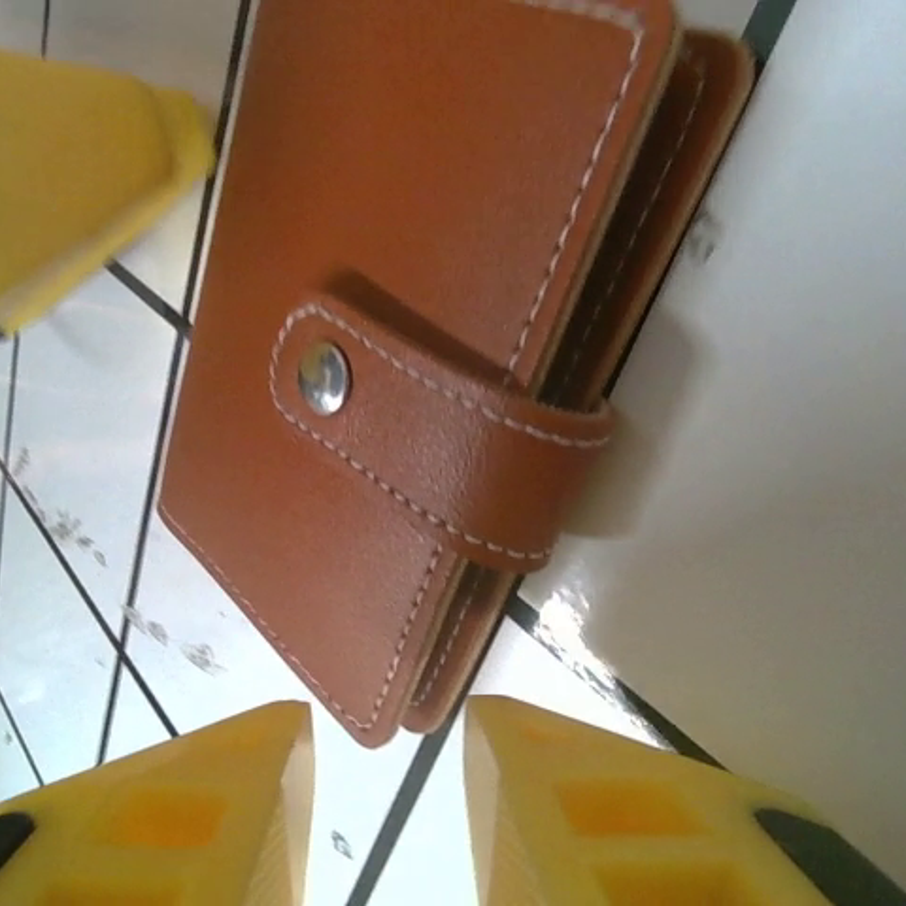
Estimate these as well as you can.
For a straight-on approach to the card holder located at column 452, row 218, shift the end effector 0.7 cm right and 5.9 cm up.
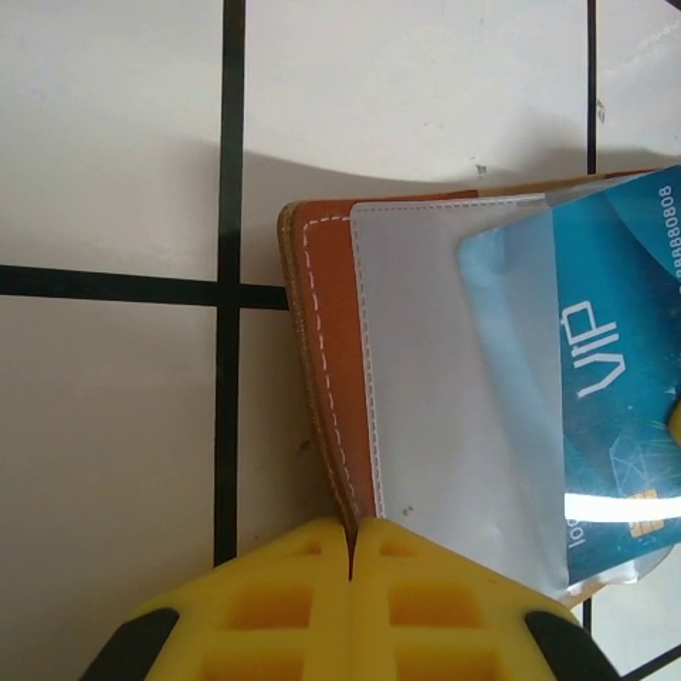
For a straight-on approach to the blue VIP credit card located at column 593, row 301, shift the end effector 4.8 cm right and 3.0 cm up.
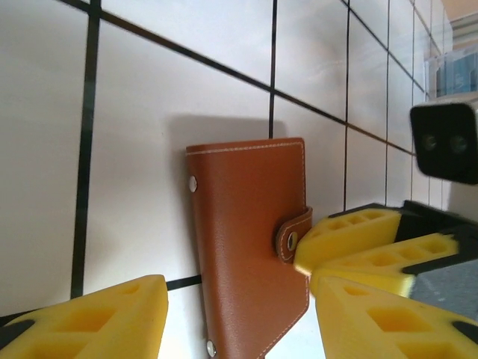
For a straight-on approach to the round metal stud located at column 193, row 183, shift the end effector 2.0 cm left and 1.8 cm up.
